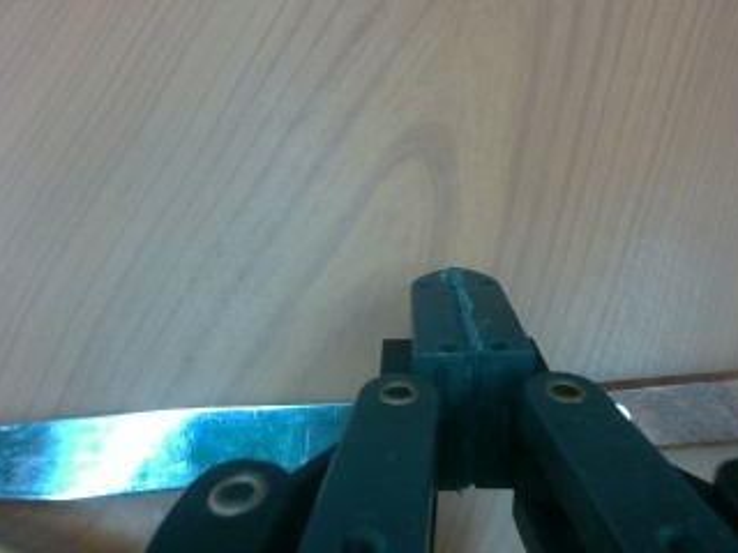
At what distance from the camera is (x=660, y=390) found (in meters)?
0.108

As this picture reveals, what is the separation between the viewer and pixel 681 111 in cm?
13.0

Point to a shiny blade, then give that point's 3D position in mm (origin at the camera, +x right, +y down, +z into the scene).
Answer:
[132,450], at (-48, 36, 106)

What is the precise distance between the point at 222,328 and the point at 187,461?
0.029m

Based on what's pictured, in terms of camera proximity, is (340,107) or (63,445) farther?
(340,107)

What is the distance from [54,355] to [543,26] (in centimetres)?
14.8

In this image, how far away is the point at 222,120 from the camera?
128 millimetres

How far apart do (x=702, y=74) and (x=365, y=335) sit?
12.0 cm

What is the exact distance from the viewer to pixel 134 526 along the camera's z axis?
0.101 meters

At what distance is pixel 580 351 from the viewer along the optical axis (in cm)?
11.2

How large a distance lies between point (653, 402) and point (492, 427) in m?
0.055

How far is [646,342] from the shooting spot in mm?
113

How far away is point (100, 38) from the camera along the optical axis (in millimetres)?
134

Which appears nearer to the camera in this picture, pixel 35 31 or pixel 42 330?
pixel 42 330

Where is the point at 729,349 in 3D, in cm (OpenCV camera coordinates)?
(8.6, 1.7, 11.2)

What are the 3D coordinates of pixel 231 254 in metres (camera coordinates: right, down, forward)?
(-0.031, -0.005, 0.118)

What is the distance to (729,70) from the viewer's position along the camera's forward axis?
13.4cm
